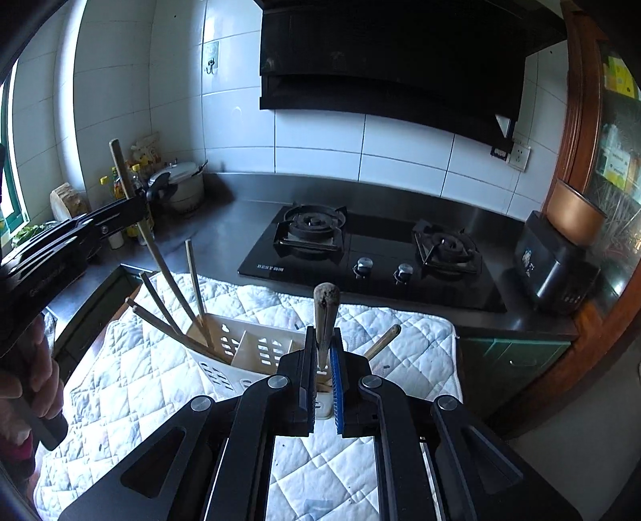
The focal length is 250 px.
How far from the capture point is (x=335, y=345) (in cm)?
11.0

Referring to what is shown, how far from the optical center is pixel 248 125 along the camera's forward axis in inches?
31.60

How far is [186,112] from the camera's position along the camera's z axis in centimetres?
77.7

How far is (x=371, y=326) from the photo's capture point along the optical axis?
47.0 centimetres

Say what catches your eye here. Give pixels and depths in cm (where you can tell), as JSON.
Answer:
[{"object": "white slotted utensil holder", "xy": [244, 353], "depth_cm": 29.1}, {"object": "black two-burner gas stove", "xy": [369, 249], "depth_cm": 72.5}, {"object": "steel counter", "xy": [224, 229], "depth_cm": 78.7}, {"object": "pot", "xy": [180, 188], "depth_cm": 78.8}, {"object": "black cooker", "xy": [553, 265]}, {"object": "quilted white cloth", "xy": [132, 385], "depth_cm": 32.0}]

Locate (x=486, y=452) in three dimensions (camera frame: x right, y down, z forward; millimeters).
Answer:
(47, 50, 43)

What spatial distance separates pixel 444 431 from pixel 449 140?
932 mm

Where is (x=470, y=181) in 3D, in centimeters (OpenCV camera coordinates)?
(58.0, -35.0, 77.0)

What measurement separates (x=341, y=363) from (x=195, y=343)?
0.769ft

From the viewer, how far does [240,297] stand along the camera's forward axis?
51.7 cm

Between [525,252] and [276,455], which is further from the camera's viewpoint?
[525,252]

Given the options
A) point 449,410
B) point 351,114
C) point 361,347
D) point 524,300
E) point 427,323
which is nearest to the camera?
point 449,410

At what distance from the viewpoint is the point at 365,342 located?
1.454 feet

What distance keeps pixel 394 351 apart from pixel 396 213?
0.62 meters

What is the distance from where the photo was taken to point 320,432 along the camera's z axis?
0.31 m

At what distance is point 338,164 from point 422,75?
455 millimetres

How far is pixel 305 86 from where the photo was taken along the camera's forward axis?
0.64 metres

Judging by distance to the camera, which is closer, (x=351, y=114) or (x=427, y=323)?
(x=427, y=323)
